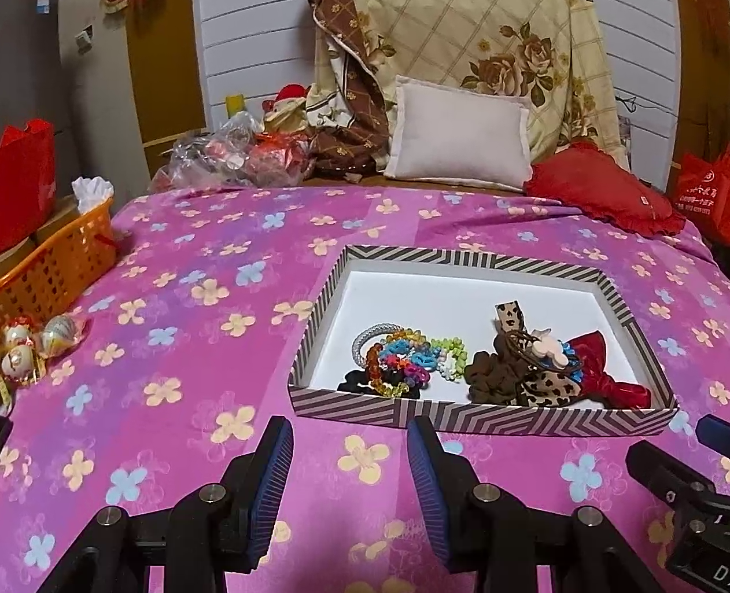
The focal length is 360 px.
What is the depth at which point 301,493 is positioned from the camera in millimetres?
208

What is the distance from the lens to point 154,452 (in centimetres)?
22.9

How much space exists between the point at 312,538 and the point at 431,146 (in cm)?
93.0

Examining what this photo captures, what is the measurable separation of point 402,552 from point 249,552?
0.523 ft

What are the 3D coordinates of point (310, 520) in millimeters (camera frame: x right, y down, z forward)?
(-34, 141, 192)

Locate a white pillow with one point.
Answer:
(458, 137)

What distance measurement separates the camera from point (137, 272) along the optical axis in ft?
1.60

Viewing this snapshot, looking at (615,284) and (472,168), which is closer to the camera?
(615,284)

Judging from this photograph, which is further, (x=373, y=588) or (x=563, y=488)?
(x=563, y=488)

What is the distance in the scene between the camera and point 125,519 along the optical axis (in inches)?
2.18

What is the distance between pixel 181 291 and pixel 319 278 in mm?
174

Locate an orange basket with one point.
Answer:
[45, 270]

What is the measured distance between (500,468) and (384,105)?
39.82 inches

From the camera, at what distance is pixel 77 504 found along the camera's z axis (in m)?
0.18

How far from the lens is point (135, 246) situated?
56.5 centimetres

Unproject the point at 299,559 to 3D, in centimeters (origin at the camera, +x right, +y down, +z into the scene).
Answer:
(-3.8, 15.7, 16.9)

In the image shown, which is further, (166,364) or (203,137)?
(203,137)

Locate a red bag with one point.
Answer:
[4,189]

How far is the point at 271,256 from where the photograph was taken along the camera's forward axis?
0.49m

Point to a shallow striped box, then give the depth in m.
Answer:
[473,416], 0.228 m

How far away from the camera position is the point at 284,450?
10.2cm

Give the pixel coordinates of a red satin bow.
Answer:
(606, 377)
